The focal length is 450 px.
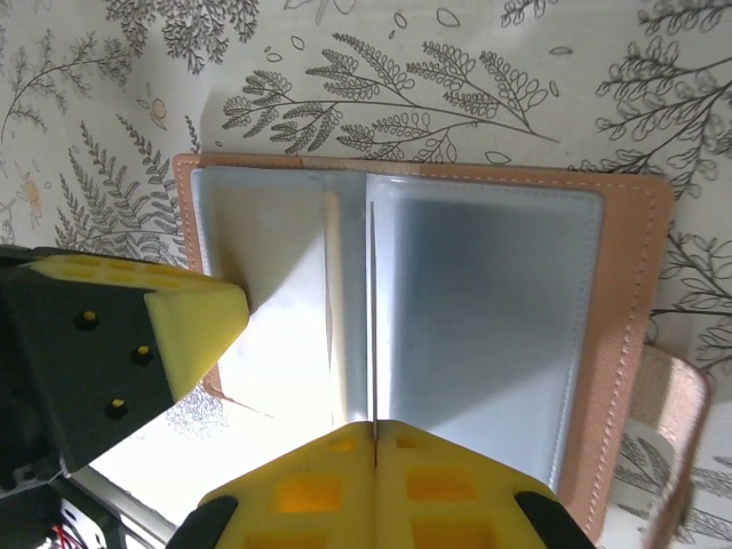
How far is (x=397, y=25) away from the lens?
11.8cm

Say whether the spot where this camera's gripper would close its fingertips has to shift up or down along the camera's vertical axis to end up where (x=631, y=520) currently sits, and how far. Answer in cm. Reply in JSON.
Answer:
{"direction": "down", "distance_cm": 3.4}

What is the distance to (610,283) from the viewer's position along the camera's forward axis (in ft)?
0.35

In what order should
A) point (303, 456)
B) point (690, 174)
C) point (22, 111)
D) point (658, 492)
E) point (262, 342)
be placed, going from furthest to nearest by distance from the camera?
point (22, 111), point (262, 342), point (658, 492), point (690, 174), point (303, 456)

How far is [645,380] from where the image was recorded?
0.11 m

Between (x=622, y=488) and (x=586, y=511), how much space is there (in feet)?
0.04

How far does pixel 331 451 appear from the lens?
3.02 inches

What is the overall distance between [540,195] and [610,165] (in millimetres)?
16

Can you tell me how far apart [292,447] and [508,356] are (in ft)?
0.36

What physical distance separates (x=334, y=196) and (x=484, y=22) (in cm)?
6.0

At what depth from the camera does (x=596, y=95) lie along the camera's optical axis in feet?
0.33

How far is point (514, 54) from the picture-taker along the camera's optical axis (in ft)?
0.35

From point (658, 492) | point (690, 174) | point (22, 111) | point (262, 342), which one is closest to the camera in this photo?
point (690, 174)

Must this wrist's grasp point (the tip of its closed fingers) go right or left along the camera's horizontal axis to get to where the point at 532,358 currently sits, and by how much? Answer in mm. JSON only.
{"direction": "right", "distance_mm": 42}

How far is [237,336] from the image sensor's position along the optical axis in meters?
0.16

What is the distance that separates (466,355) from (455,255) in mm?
29

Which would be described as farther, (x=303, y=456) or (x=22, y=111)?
(x=22, y=111)

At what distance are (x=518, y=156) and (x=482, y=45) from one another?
2.9cm

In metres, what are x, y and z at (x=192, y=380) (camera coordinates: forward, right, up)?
(0.140, -0.056, -0.033)

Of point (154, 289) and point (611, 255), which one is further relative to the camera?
point (154, 289)

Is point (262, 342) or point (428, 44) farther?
point (262, 342)

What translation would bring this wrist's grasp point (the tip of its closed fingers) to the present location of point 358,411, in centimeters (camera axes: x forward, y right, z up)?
(6.2, -0.5, -1.2)

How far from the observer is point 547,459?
4.88 inches

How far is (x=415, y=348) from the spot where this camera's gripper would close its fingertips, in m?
0.05

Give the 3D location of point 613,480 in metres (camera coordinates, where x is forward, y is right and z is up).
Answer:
(0.124, 0.069, -0.058)

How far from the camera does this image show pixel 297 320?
15.5cm

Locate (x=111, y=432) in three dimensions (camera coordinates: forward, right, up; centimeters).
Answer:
(13.1, -7.6, -4.7)
